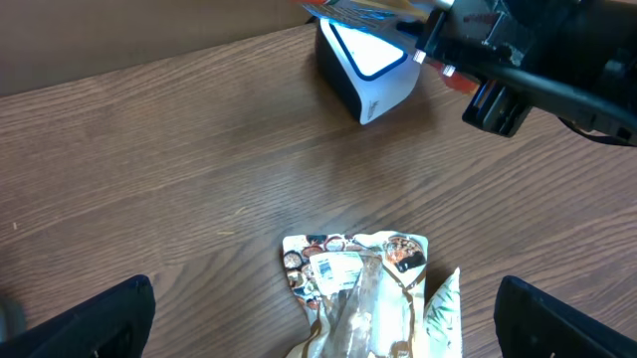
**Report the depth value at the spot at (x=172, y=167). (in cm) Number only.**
37.1

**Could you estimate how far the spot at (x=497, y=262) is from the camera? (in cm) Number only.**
37.5

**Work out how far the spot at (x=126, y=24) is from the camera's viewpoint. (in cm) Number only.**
35.3

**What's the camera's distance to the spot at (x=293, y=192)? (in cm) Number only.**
37.5

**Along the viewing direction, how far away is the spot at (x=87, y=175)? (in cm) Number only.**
36.0

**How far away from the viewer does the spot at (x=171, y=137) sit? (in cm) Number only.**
38.0

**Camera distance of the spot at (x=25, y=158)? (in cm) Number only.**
35.8

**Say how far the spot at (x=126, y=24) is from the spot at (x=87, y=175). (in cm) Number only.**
17.4

